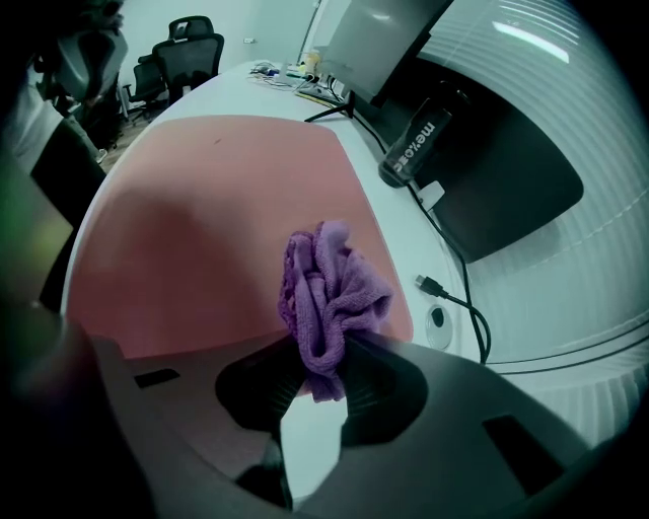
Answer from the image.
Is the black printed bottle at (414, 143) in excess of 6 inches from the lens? yes
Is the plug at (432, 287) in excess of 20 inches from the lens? no
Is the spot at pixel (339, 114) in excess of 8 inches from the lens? yes
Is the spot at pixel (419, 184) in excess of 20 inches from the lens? no
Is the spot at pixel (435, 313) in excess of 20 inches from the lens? no
